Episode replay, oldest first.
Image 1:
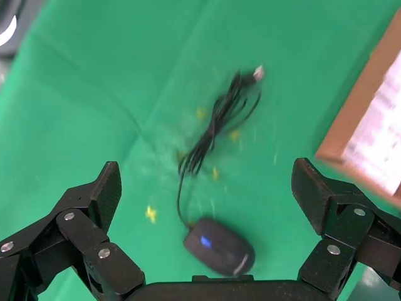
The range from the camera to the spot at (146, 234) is 34.8cm.
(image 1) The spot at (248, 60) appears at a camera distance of 34.3cm.
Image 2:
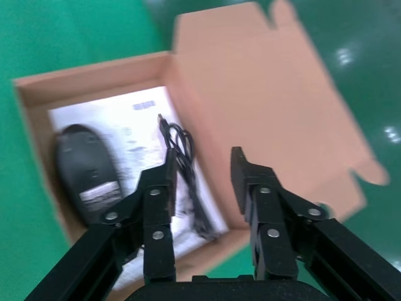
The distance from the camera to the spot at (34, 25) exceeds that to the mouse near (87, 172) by 5.8cm.
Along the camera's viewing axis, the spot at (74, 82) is 28.5cm out.
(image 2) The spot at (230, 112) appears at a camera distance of 32.5cm.
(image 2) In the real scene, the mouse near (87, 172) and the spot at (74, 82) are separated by 9.7cm, point to point.
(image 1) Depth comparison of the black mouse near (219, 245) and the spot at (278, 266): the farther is the spot at (278, 266).
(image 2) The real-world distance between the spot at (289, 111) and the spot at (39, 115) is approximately 29.8cm.
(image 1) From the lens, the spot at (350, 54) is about 38.0cm away.
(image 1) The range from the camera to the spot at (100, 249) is 8.1cm.
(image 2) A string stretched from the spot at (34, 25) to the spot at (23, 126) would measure 14.1cm.
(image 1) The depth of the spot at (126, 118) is 31.5cm.
